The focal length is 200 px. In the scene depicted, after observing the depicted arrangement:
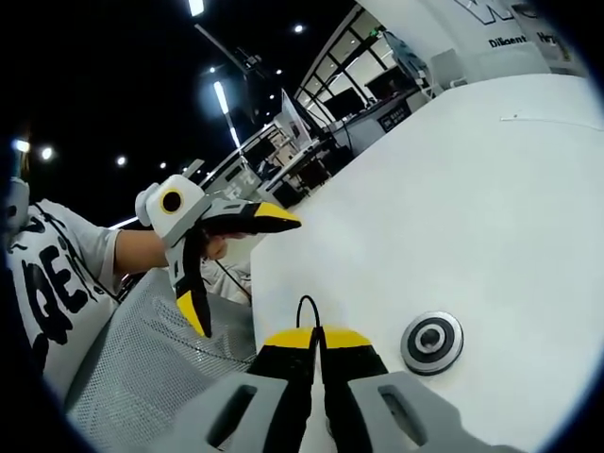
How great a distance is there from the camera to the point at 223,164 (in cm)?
427.9

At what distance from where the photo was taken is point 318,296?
23.6cm

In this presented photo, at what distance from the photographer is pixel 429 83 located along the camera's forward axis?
144.3cm

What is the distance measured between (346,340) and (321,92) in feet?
15.996

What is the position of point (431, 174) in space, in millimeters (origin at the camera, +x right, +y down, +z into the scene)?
(189, -91, 266)

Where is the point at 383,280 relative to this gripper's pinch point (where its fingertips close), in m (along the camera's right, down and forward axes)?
(0.068, -0.012, 0.062)

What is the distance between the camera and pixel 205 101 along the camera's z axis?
2.440m

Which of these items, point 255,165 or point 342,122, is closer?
point 342,122

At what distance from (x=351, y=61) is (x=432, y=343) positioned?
4148mm

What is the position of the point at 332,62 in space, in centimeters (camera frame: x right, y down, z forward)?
(41.1, -336.3, 290.5)

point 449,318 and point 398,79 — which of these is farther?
point 398,79

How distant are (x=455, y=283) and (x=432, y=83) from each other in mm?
2420

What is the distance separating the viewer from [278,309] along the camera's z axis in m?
0.267

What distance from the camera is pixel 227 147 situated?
14.036 feet

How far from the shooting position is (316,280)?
0.264 m

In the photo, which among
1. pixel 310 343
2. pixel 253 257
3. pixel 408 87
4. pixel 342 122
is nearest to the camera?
pixel 310 343

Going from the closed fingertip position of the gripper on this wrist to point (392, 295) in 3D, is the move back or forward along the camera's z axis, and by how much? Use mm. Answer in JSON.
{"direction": "forward", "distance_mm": 41}

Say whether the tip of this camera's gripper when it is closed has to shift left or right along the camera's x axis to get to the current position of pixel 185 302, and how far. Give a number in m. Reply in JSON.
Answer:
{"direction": "left", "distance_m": 0.114}

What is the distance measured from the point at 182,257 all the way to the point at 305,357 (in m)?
0.177

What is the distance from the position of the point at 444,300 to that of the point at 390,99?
7.515ft

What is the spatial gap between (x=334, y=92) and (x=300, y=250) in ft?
14.497

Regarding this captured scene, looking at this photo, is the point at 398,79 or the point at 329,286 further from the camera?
the point at 398,79

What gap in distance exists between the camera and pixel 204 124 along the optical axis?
2979 millimetres

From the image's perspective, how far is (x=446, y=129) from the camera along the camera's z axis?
344 millimetres

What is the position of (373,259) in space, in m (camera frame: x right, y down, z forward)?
(0.071, 0.032, 0.223)

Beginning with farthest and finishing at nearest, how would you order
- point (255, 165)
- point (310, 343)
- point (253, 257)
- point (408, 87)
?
point (255, 165), point (408, 87), point (253, 257), point (310, 343)

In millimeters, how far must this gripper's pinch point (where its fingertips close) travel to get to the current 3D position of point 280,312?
148
